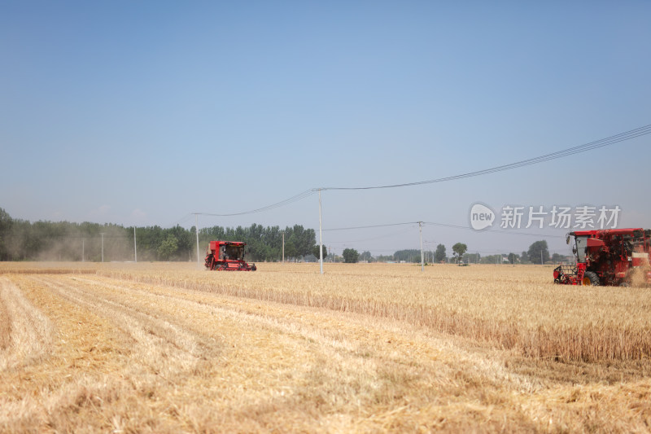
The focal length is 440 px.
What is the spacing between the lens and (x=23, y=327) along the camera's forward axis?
975cm

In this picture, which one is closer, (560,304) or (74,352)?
(74,352)

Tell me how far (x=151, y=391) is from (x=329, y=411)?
7.26 ft

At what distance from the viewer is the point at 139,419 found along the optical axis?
175 inches

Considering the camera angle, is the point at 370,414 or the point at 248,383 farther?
the point at 248,383

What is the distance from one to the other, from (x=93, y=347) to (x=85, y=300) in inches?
351

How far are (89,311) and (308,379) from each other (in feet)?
30.2

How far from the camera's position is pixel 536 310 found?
10.5 m

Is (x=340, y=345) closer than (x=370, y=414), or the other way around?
(x=370, y=414)

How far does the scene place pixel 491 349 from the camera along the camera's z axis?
27.6ft

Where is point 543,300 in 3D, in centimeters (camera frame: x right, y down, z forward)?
(649, 247, 1302)

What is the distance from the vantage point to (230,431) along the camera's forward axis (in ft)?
13.5

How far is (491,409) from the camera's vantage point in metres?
4.73

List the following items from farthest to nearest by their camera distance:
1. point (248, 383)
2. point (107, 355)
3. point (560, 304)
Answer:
point (560, 304) > point (107, 355) > point (248, 383)

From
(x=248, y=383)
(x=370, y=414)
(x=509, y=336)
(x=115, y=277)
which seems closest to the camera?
(x=370, y=414)

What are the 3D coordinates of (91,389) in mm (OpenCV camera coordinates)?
(-2806, 2069, 5238)

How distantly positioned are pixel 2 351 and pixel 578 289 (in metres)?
18.6

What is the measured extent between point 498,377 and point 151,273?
2928 centimetres

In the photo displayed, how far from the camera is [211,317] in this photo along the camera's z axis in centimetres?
1106

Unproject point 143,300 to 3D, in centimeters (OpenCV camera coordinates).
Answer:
(-632, 291, 1518)

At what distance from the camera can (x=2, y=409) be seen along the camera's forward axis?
4680 mm

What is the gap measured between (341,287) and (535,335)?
32.9ft

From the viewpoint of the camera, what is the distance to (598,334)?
8.20 metres
